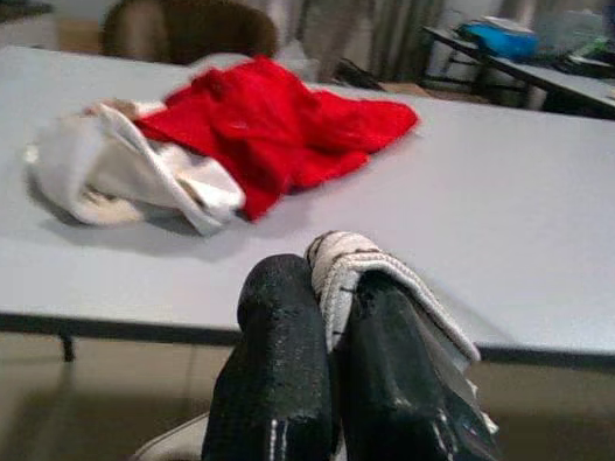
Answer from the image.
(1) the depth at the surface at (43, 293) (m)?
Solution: 0.269 m
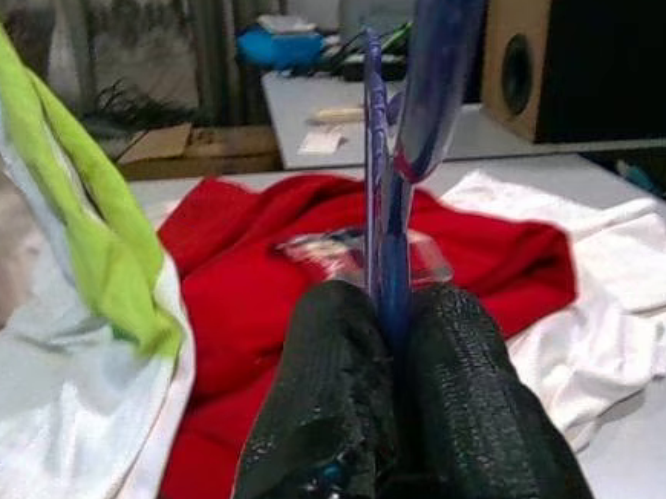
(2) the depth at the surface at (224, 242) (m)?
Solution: 0.447 m
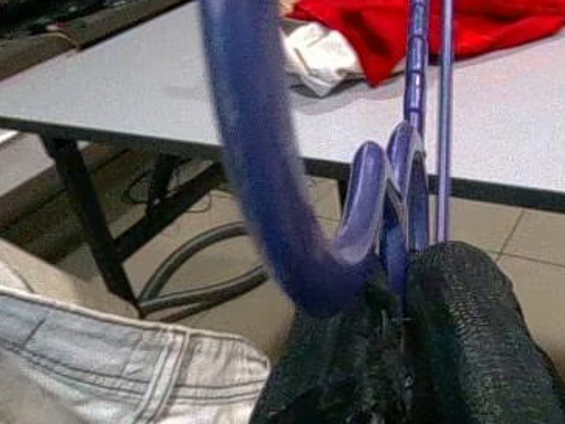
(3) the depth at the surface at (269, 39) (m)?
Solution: 0.056 m
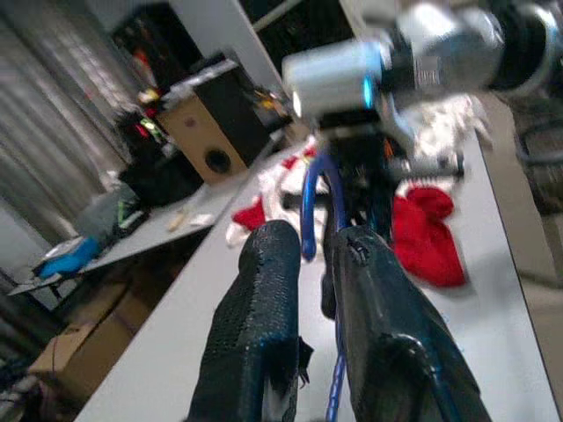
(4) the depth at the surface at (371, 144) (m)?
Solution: 0.241 m
